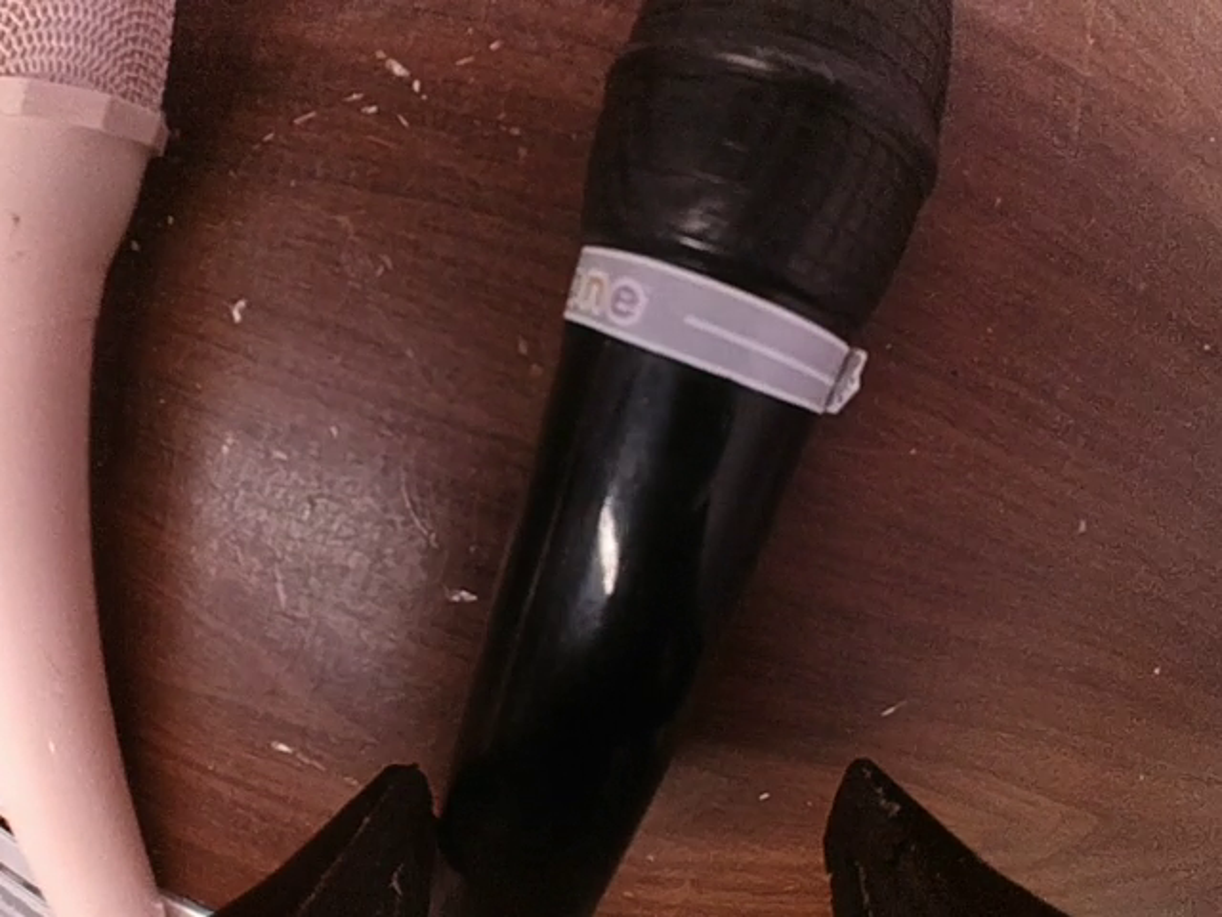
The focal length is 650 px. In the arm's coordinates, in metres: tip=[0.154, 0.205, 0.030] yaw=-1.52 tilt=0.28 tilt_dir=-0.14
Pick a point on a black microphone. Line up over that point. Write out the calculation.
Black microphone: pixel (650, 574)
Going straight down, the gripper lands at: (631, 801)
Error right in the picture ≈ 0.002 m
Error up in the picture ≈ 0.042 m
Picture right, in the arm's axes = (cos(yaw), sin(yaw)) = (cos(-1.52), sin(-1.52)) = (0.051, -0.999)
Picture up, in the arm's axes = (-sin(yaw), cos(yaw)) = (0.999, 0.051)
Move = error right × picture right + error up × picture up = 0.002 × (0.051, -0.999) + 0.042 × (0.999, 0.051) = (0.042, 0.000) m
New position = tip + move = (0.154, 0.205) + (0.042, 0.000) = (0.196, 0.205) m
Length of the move = √(0.042² + 0.000²) = 0.042 m
Lined up before moving (within 0.02 m)? 0.042 ≥ 0.02, so no
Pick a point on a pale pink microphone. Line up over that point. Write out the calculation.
Pale pink microphone: pixel (58, 476)
Going straight down, the gripper lands at: (631, 801)
Error right in the picture ≈ -0.092 m
Error up in the picture ≈ 0.055 m
Picture right, in the arm's axes = (cos(yaw), sin(yaw)) = (cos(-1.52), sin(-1.52)) = (0.051, -0.999)
Picture up, in the arm's axes = (-sin(yaw), cos(yaw)) = (0.999, 0.051)
Move = error right × picture right + error up × picture up = -0.092 × (0.051, -0.999) + 0.055 × (0.999, 0.051) = (0.050, 0.095) m
New position = tip + move = (0.154, 0.205) + (0.050, 0.095) = (0.204, 0.300) m
Length of the move = √(0.050² + 0.095²) = 0.107 m
Lined up before moving (within 0.02 m)? 0.107 ≥ 0.02, so no
